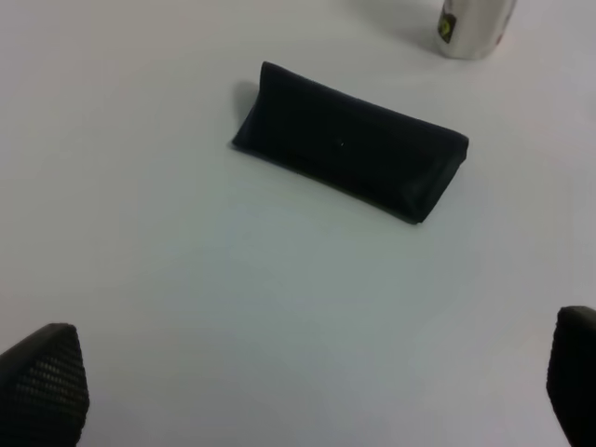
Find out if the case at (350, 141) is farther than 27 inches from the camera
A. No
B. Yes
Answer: A
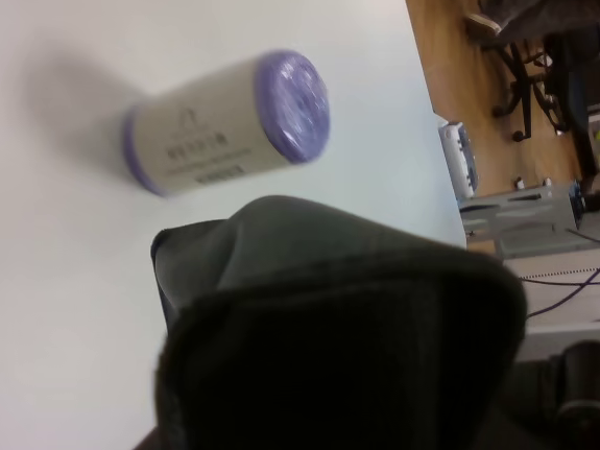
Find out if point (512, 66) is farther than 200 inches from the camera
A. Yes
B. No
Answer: B
